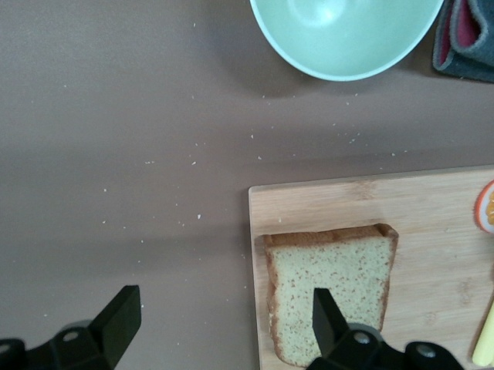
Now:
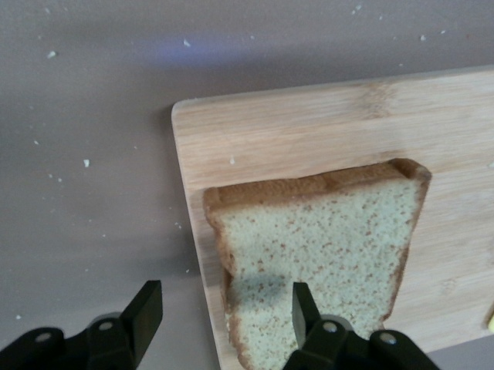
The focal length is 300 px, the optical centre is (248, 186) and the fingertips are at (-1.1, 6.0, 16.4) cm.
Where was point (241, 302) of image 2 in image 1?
[280, 306]
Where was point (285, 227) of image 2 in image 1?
[308, 260]
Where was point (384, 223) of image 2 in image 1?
[370, 263]
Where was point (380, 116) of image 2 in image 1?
[366, 198]
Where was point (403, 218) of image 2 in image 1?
[383, 261]
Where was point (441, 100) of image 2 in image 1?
[405, 190]
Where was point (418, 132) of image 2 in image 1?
[392, 208]
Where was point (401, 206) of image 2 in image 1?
[381, 253]
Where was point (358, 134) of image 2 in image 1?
[354, 208]
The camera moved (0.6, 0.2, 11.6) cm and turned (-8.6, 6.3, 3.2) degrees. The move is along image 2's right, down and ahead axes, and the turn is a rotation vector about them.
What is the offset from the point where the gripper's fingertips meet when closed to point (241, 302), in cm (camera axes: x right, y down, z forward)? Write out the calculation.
Same point in image 1: (280, 306)
Lens distortion: small
With the camera's turn undone = (280, 306) rotated by (8.6, -6.3, -3.2) degrees = (251, 255)
Shift in y = 255 - 302 = -47 px
Pixels from centre = 255 - 186 = 69 px
Depth = (focal length * move down - pixels from centre * move ahead) / shift = (300 * 0.2 - 69 * 11.6) / (-47) = (60 - 800.4) / (-47) = -740.4 / (-47) = 15.8 cm
Right of the camera = (x - centre x) * depth / focal length = (241 - 248) * 15.8 / 300 = -0.4 cm
Down from the camera = (y - centre y) * depth / focal length = (302 - 186) * 15.8 / 300 = 6.1 cm
From the fingertips = (right, down, depth) - fingertips = (-0.4, 6.1, 15.8) - (-1.1, 6.0, 16.4) = (0.7, 0.1, -0.6) cm
Between the fingers? yes
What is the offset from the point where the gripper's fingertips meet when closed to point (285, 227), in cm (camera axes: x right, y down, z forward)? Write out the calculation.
Same point in image 1: (308, 260)
Lens distortion: small, but there's too little parallax to triangulate reliably
Depth by eye ~ 14.6 cm
Right of the camera = (x - centre x) * depth / focal length = (285 - 248) * 14.6 / 300 = 1.8 cm
Down from the camera = (y - centre y) * depth / focal length = (227 - 186) * 14.6 / 300 = 2.0 cm
From the fingertips = (right, down, depth) - fingertips = (1.8, 2.0, 14.6) - (-1.1, 6.0, 16.4) = (2.9, -4.0, -1.8) cm
Between the fingers? no
